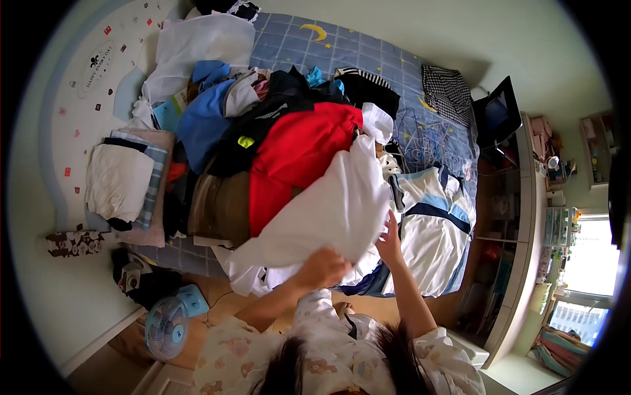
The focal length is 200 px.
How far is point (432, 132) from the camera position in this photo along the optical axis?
3.138ft

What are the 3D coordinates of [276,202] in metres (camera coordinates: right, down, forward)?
(-0.113, 0.008, 0.587)

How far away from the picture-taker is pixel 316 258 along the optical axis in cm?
43.2

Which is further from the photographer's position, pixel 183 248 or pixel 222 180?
pixel 183 248

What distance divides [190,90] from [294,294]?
91.4 cm

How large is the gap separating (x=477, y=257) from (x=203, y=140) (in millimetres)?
2610

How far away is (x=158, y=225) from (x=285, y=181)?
0.616 metres

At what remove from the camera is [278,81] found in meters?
0.780

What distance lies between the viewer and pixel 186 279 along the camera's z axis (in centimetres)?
100.3

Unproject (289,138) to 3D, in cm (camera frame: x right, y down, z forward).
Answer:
(-7.7, -17.9, 57.4)

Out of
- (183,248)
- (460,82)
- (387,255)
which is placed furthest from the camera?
(460,82)

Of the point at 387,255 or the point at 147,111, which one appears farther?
the point at 147,111

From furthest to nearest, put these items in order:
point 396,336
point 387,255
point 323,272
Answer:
1. point 387,255
2. point 323,272
3. point 396,336

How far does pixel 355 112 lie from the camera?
2.630 feet

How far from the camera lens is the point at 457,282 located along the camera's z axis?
100.9cm

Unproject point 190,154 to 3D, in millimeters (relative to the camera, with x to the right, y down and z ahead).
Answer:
(-488, -172, 666)

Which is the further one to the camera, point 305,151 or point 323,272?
point 305,151

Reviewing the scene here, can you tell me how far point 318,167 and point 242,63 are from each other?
64.8cm

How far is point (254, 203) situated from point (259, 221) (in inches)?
2.19

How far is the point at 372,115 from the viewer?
876 mm

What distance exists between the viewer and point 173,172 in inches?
29.91

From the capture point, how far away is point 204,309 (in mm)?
1142

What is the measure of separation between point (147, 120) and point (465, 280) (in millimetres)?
3018
